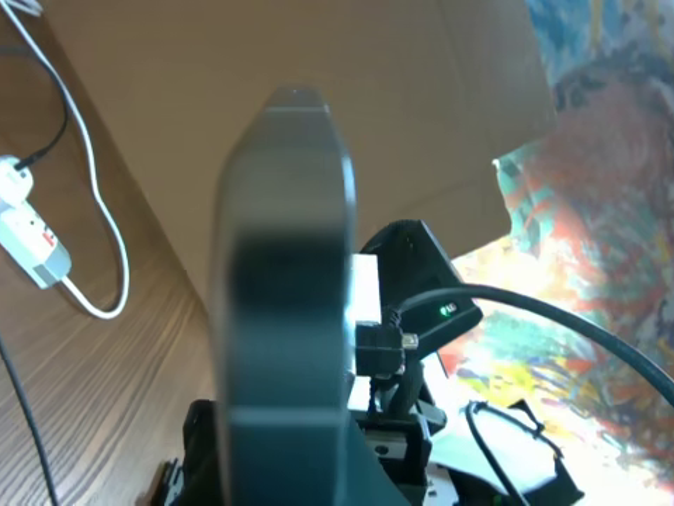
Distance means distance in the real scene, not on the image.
Measured point to point, pixel (212, 58) and pixel (428, 30) are 39.1 cm apart.
Measured point to point, pixel (546, 377) and pixel (96, 235) are 261.1 cm apart.
Measured point to point, pixel (657, 425) and pixel (507, 456) are 299.5 cm apart.
Of pixel (96, 235) and pixel (657, 425), the shallower in depth is pixel (96, 235).
